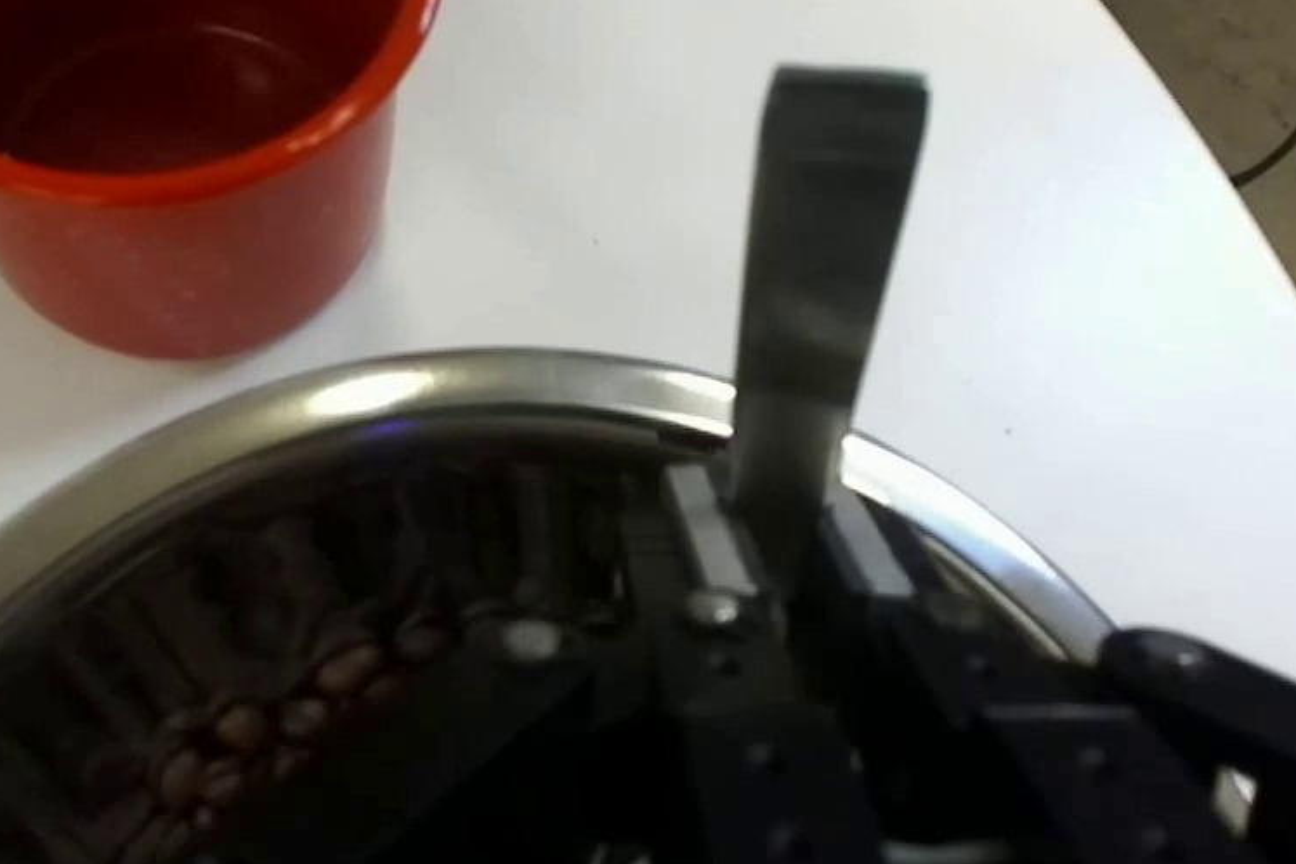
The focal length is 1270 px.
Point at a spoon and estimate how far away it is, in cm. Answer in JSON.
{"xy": [828, 257], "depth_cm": 13.3}
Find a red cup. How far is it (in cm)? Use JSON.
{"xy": [186, 207], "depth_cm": 17.4}
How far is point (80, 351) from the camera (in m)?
0.250
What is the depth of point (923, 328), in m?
0.271
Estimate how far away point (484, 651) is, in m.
0.119
